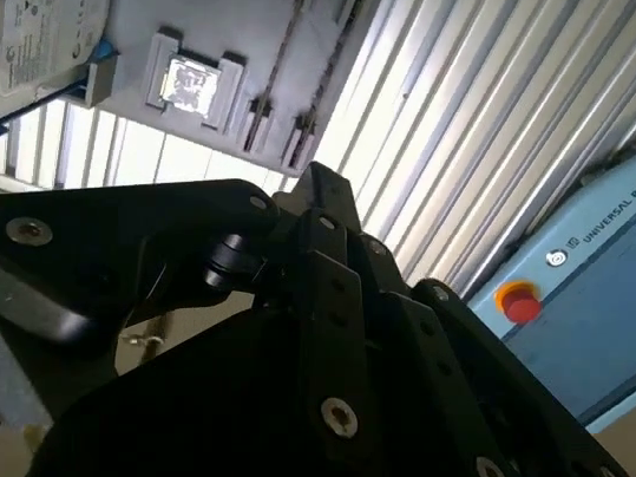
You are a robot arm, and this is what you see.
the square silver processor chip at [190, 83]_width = 35 millimetres
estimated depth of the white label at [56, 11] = 251 millimetres
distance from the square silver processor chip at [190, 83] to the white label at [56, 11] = 99 millimetres
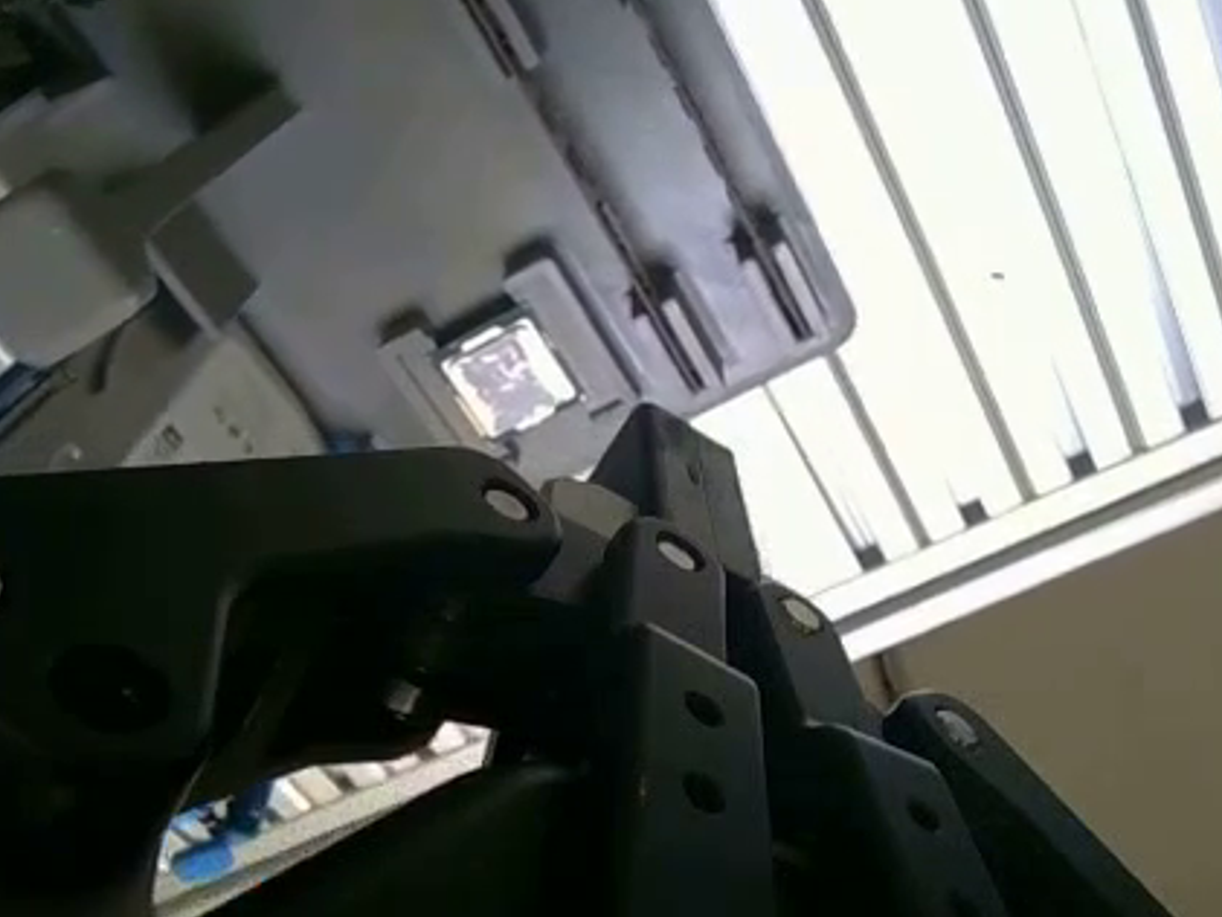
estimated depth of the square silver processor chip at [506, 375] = 360 millimetres
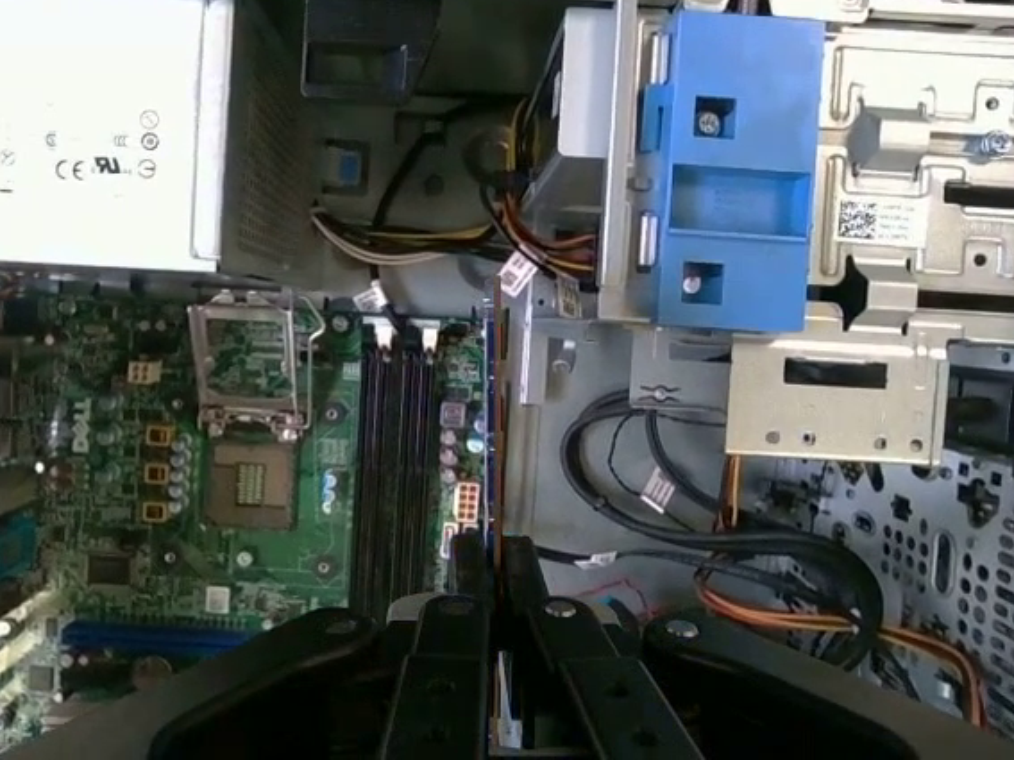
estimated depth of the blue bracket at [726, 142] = 182 millimetres
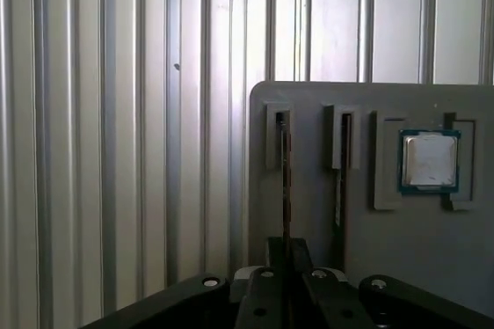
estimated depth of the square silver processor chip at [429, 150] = 198 millimetres
